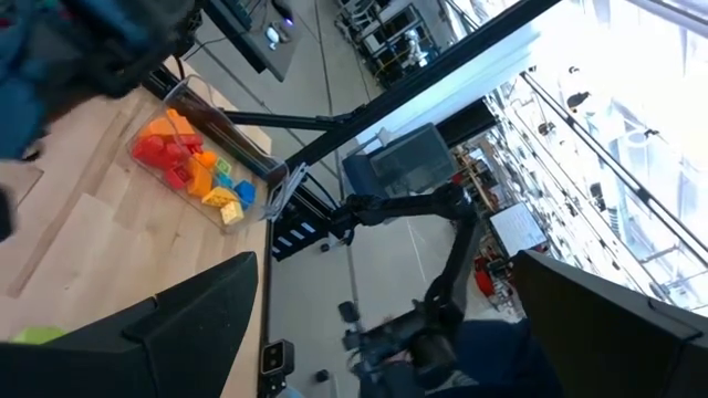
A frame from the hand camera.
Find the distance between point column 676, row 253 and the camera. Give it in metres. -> 3.86 m
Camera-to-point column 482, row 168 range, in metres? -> 4.80 m
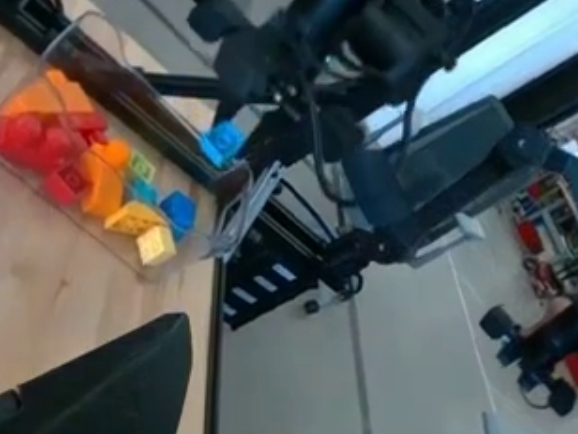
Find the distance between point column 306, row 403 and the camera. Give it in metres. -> 2.29 m
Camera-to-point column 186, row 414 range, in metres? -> 0.61 m
